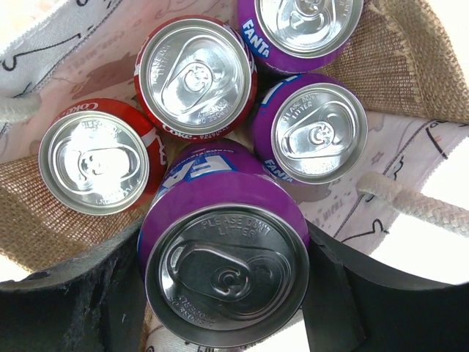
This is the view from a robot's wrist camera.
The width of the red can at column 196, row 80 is 2.3 inches.
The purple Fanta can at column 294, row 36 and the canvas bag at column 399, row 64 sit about 2.3 inches from each other.
